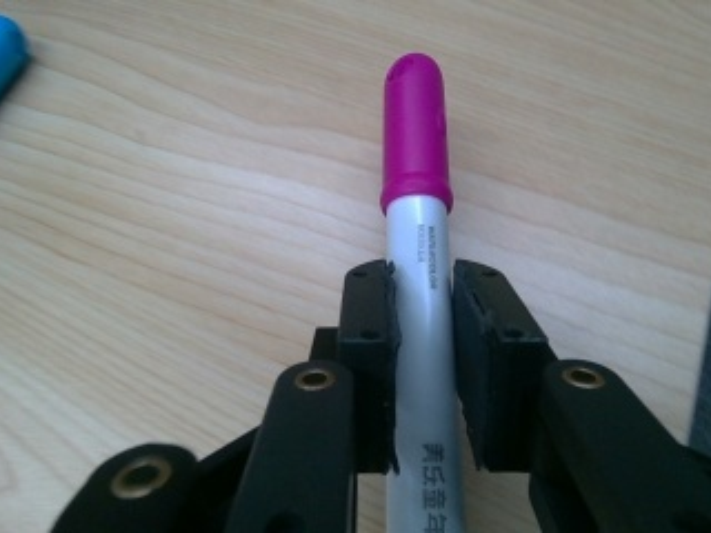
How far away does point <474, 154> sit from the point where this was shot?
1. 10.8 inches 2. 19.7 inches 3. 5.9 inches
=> 3
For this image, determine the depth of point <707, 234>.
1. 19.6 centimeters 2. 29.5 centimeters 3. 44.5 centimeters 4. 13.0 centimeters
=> 4
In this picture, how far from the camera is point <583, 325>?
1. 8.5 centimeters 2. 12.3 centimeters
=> 2
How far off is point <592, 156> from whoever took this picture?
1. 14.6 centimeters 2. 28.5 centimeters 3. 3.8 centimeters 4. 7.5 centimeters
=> 1
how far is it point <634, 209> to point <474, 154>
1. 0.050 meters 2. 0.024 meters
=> 1
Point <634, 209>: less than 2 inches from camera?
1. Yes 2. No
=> 2
